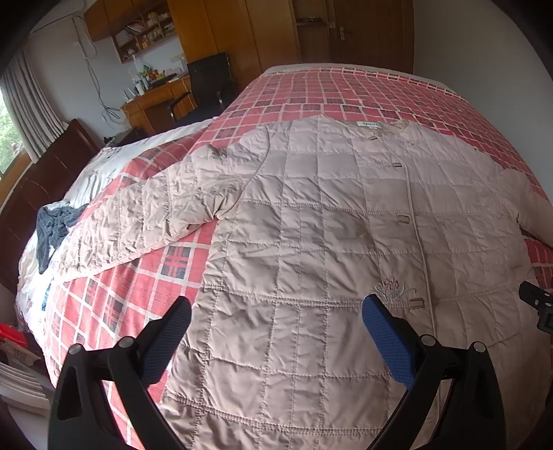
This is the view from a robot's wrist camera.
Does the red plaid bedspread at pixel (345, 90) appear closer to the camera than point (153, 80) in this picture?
yes

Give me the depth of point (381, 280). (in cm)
about 18.3 centimeters

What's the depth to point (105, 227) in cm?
about 28.2 centimeters

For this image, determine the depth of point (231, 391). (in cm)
about 14.1 centimeters

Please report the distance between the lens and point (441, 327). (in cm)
about 14.2 centimeters

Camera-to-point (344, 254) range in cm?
about 20.2 centimeters

